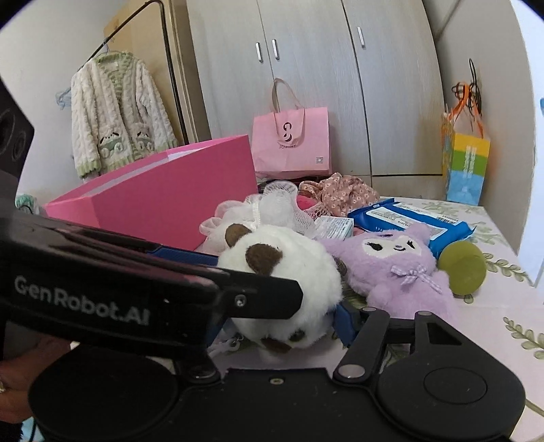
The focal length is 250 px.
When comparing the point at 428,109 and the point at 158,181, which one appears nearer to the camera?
the point at 158,181

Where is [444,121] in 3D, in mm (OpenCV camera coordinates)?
(520, -366, 587)

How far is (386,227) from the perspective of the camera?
9.46 inches

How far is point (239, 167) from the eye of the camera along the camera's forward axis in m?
0.371

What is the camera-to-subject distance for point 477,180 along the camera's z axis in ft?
1.601

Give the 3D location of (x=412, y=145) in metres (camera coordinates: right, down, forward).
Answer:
(0.558, -0.388, 0.874)

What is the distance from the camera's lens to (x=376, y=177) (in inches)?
38.92

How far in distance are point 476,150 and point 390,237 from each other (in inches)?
21.17

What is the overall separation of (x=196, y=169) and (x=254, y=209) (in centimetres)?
13.2

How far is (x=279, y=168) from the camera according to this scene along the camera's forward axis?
929 millimetres

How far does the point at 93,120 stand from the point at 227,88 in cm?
64.2

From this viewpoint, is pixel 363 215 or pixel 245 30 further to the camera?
pixel 245 30

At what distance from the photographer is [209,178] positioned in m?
0.309

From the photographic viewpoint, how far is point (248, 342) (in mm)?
160

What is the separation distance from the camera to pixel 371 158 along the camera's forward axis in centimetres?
95.7

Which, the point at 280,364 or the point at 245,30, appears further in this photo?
the point at 245,30

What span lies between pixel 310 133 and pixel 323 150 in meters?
0.085

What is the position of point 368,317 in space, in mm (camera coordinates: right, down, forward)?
(36, 30, 91)

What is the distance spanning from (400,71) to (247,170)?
0.841 meters

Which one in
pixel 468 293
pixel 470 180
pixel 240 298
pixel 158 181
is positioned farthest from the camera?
pixel 470 180

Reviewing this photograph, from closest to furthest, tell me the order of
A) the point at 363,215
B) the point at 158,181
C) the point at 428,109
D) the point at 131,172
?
the point at 158,181 → the point at 363,215 → the point at 131,172 → the point at 428,109

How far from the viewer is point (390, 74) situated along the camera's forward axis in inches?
29.95

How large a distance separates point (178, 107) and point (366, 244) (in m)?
0.965
